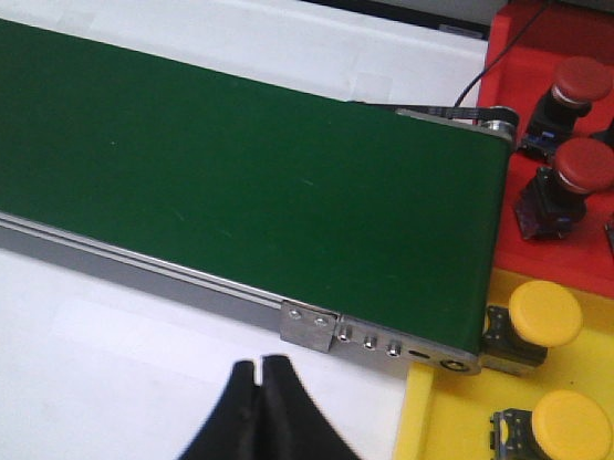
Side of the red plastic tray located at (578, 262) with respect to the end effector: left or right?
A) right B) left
A
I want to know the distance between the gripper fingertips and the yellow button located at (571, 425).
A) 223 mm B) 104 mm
A
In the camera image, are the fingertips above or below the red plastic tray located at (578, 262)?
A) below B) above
A
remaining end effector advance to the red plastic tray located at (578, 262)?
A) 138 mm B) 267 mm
B
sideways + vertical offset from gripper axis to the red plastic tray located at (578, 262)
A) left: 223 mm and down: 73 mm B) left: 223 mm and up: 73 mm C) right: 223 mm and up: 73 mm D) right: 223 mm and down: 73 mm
D
